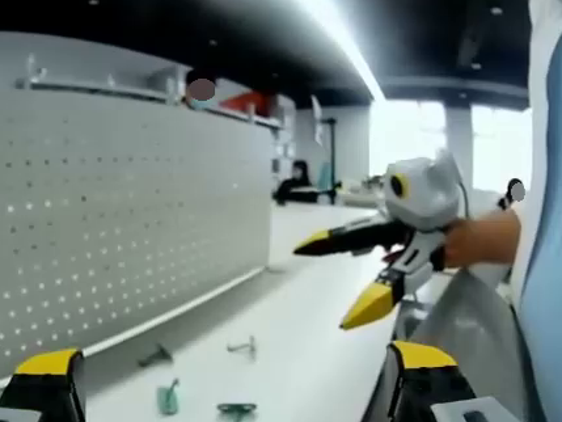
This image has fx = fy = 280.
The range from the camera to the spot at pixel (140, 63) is 2748 millimeters.
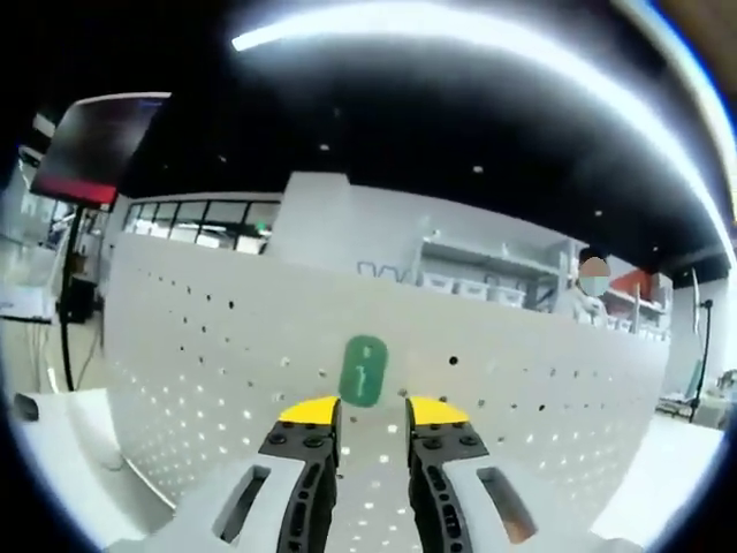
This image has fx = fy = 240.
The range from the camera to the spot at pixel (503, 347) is 134 millimeters.
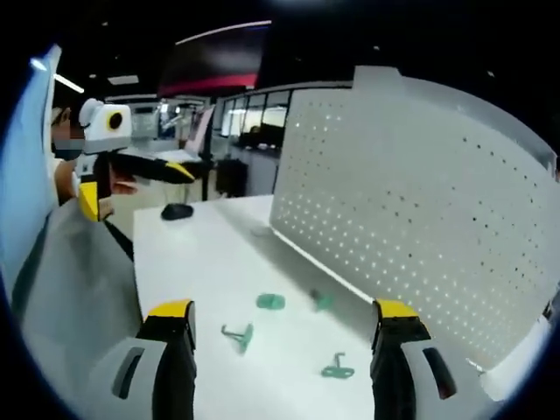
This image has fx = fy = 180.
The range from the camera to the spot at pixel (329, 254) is 377 millimeters.
